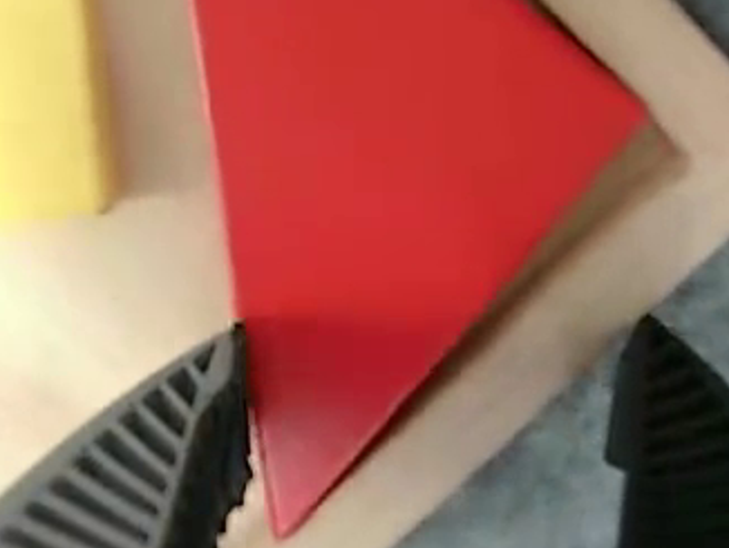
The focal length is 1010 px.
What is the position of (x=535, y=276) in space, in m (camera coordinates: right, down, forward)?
(0.021, 0.000, 0.126)

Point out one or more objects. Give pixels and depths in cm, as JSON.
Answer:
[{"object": "square wooden tray", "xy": [689, 171], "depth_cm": 11.7}, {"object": "red triangle", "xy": [376, 186], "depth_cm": 11.5}]

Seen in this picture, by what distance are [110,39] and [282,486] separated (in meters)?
0.058

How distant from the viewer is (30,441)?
0.434 feet

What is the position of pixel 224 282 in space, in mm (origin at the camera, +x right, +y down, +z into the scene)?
(-18, 1, 126)

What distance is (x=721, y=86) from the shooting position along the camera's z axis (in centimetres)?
11.5

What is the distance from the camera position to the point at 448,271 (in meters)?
0.118

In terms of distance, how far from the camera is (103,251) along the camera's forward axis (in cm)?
12.5

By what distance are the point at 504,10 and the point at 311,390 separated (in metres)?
0.050

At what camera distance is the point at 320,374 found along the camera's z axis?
0.122 metres

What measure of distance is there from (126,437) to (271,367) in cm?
2.4

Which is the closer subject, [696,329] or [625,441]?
[625,441]

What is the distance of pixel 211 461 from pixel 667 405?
48 millimetres

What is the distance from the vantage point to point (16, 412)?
0.430 ft

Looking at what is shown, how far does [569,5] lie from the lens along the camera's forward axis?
0.112m

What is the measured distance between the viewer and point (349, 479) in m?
0.131

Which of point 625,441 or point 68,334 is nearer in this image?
point 625,441
